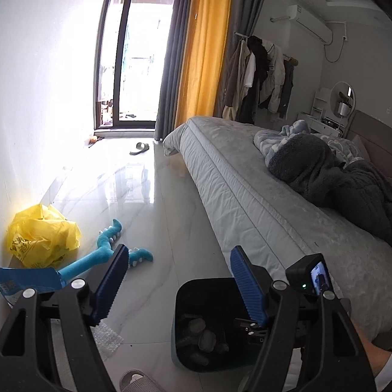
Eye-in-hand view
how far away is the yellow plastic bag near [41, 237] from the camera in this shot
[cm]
about 51.6 centimeters
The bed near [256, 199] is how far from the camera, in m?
about 0.476 meters
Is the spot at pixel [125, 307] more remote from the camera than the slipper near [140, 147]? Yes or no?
no
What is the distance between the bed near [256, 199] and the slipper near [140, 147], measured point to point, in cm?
about 143.8 centimeters
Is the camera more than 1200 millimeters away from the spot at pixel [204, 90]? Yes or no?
yes
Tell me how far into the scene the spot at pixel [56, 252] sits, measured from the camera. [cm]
about 55.7 centimeters
